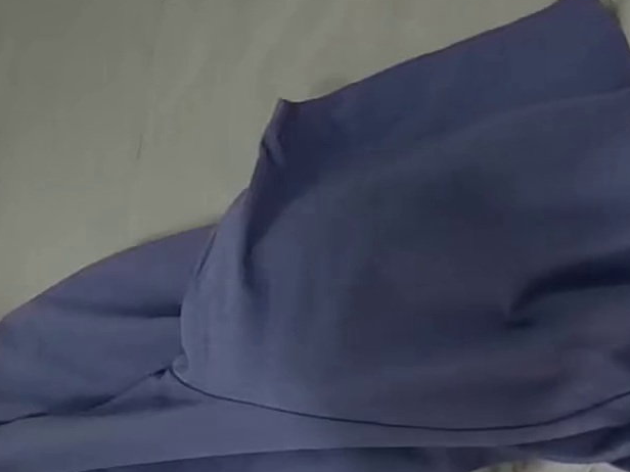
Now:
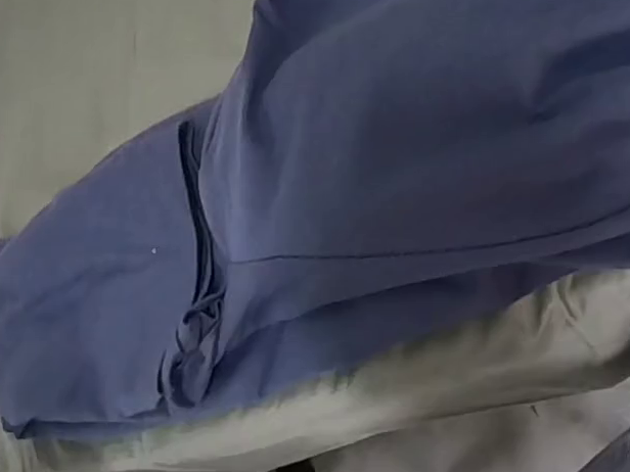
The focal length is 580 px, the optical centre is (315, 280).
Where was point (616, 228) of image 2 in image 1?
[572, 427]
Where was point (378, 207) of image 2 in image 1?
[356, 379]
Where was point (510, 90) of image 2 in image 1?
[490, 294]
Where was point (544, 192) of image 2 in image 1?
[508, 390]
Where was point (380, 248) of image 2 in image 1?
[354, 414]
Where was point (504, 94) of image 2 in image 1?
[484, 297]
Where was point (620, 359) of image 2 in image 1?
out of view
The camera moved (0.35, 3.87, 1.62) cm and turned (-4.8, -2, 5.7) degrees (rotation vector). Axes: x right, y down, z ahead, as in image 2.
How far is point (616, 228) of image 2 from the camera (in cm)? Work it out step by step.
In image 1: (572, 427)
Lens distortion: too large to triangulate
Depth by eye ≈ 15.0 cm
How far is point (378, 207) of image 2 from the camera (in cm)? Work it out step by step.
In image 1: (356, 379)
Lens distortion: small
Without the rotation = (356, 379) rotated by (4.8, 2, -5.7) degrees = (383, 324)
Parallax in y = 324 − 207 = 117 px
Pixels from centre = 324 − 280 = 44 px
Depth = (focal length × move down − pixels from centre × move ahead) ÷ parallax = (580 × 3.87 − 44 × 1.62) ÷ 117 = (2244.6 − 71.28) ÷ 117 = 2173.32 ÷ 117 = 18.6 cm
